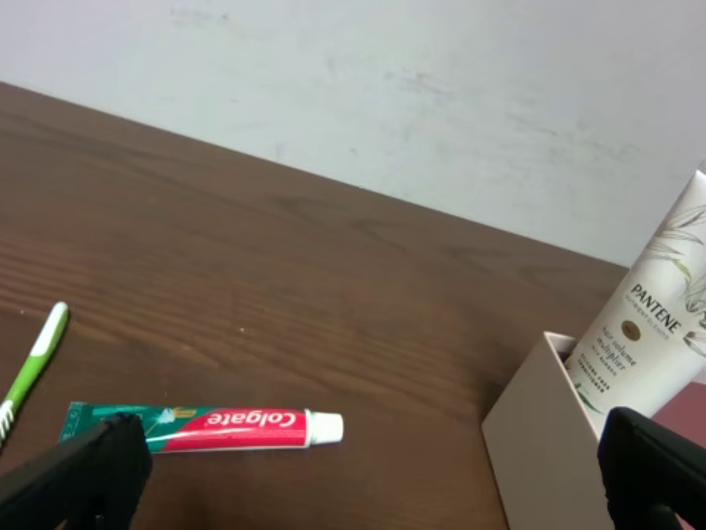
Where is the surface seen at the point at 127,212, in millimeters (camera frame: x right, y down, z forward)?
(-198, -46, 422)

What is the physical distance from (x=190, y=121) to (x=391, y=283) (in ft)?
1.082

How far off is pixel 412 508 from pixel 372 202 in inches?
15.36

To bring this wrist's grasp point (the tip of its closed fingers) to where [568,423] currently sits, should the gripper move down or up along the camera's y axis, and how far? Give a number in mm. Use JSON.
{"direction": "down", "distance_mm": 50}

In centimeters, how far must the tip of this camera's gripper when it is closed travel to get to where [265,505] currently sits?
18.1

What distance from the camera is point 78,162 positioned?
1.533ft

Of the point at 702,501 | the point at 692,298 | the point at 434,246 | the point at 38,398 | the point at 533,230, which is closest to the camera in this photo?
the point at 702,501

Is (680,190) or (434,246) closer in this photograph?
(434,246)

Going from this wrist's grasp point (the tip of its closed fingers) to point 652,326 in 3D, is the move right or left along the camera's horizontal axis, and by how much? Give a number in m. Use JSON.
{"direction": "right", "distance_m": 0.144}

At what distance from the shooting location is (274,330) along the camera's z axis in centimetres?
35.5

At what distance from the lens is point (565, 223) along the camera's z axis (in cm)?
63.9

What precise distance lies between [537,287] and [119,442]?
0.516 meters

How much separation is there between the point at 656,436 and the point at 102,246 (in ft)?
1.274

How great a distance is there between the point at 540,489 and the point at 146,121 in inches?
22.38

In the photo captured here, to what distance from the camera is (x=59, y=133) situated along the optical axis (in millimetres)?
505

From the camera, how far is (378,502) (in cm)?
26.5

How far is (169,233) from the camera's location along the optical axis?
16.38 inches

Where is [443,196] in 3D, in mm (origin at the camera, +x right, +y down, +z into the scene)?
(118, -90, 624)

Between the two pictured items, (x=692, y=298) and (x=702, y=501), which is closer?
(x=702, y=501)

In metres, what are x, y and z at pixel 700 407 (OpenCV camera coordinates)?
(0.239, 0.098, 0.320)

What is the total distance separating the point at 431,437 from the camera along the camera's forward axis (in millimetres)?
314

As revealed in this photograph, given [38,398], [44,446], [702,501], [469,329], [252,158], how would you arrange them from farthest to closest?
[252,158] > [469,329] > [38,398] > [44,446] > [702,501]

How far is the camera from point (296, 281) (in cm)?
41.3

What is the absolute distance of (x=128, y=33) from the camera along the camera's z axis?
53.3cm

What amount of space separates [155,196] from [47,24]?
0.262 metres

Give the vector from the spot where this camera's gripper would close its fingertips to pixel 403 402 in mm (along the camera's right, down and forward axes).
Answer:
(35, 62, 238)

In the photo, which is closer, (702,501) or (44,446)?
(702,501)
